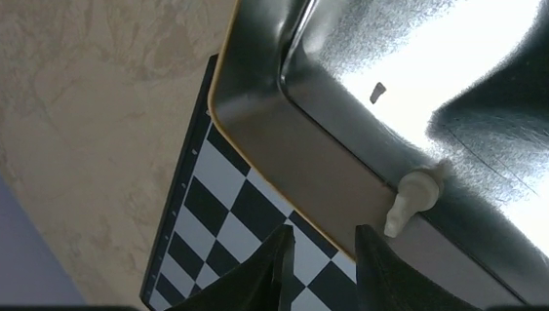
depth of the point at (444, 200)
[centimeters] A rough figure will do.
17 cm
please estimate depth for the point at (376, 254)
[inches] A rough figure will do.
4 in
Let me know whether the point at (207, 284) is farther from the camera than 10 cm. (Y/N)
Y
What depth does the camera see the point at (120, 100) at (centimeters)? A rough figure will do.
31 cm
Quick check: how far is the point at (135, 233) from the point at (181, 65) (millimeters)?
192 mm
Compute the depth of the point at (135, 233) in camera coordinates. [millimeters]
388 mm
